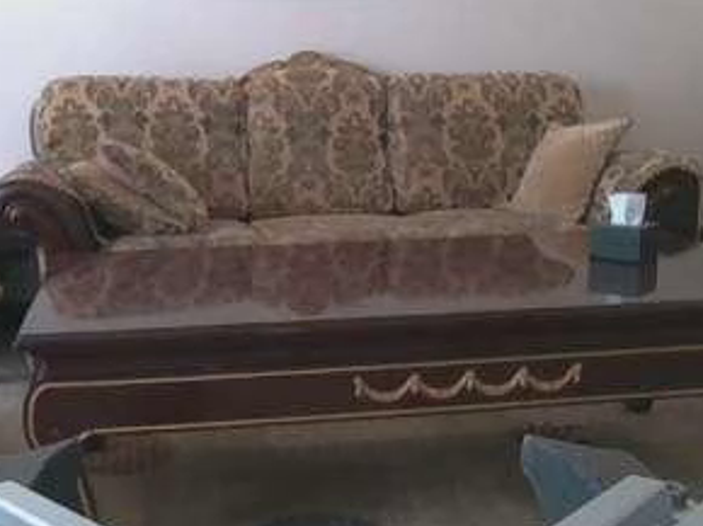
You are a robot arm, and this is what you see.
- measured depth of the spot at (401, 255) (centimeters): 227.0
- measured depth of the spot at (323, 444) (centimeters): 237.7
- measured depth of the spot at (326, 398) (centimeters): 172.9
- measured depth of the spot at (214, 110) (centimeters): 326.7
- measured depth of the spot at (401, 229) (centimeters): 315.8
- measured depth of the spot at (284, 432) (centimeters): 245.7
